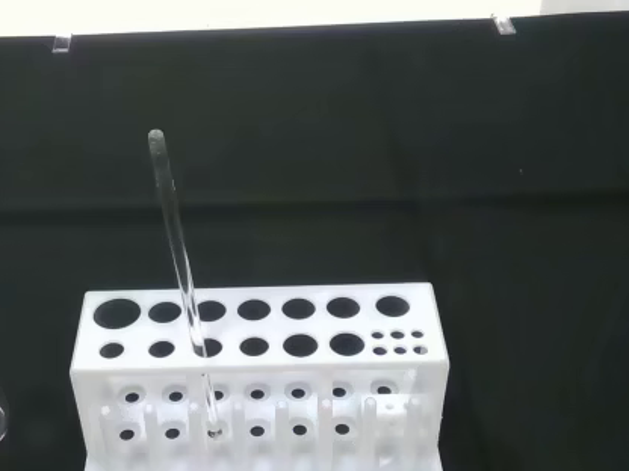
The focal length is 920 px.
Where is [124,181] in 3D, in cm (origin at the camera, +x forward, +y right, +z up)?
(83.4, -17.3, 4.9)

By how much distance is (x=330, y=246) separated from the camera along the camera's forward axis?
0.77 metres

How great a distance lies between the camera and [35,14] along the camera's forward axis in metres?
2.73

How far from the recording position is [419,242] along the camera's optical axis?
30.64 inches

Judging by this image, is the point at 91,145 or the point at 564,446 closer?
the point at 564,446

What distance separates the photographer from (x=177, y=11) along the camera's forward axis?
108.94 inches

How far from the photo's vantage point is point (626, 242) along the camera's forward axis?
2.576ft

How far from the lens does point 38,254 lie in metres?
0.76

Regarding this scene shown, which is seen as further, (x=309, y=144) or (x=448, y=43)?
(x=448, y=43)

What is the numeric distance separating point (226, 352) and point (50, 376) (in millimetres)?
169

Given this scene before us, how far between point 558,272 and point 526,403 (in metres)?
0.15

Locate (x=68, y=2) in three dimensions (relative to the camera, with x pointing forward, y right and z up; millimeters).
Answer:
(2794, -744, 709)

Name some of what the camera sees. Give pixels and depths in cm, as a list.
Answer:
- white test tube rack (254,382): 56.6 cm

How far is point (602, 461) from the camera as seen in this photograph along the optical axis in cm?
61.2

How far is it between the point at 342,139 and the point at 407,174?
3.15 inches

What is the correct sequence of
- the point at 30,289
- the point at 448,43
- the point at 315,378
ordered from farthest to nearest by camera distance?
the point at 448,43
the point at 30,289
the point at 315,378

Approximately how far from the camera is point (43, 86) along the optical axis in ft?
3.15

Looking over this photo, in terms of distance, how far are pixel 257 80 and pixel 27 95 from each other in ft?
0.78
